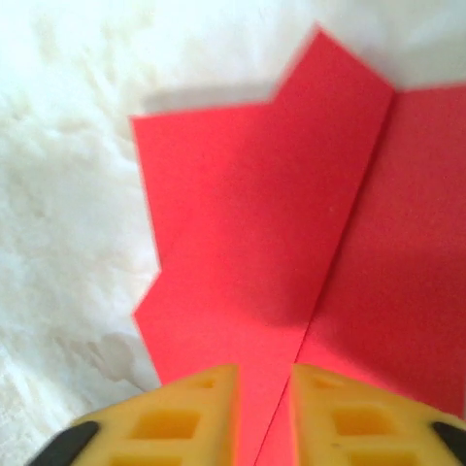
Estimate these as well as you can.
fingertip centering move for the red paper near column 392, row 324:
right 3.0 centimetres, then up 1.5 centimetres
